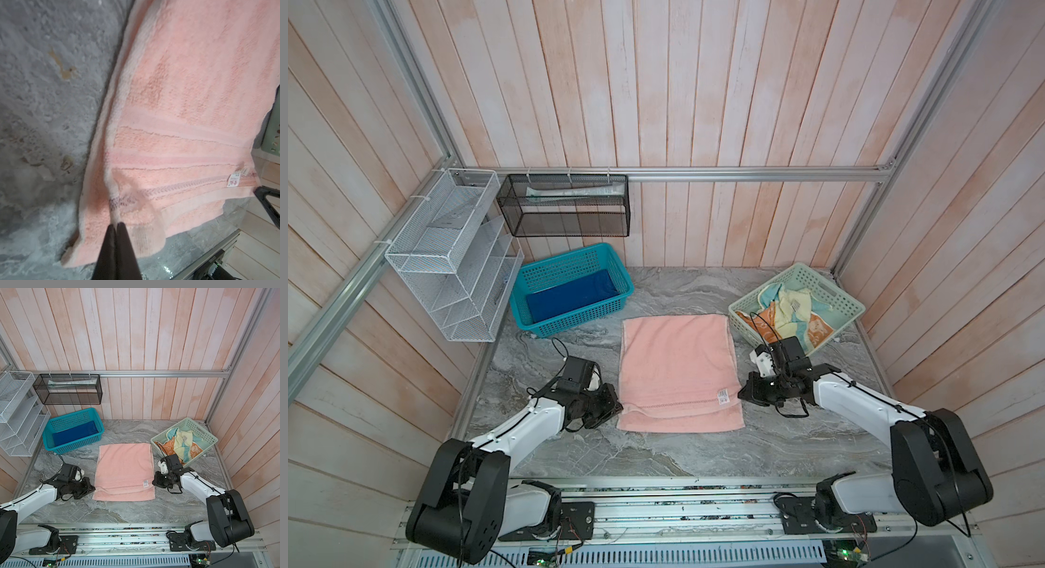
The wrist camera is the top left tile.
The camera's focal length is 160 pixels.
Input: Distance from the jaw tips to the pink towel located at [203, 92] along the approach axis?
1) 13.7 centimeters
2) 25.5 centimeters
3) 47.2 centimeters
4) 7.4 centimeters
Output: 4) 7.4 centimeters
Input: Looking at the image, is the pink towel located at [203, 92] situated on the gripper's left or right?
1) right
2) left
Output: 1) right
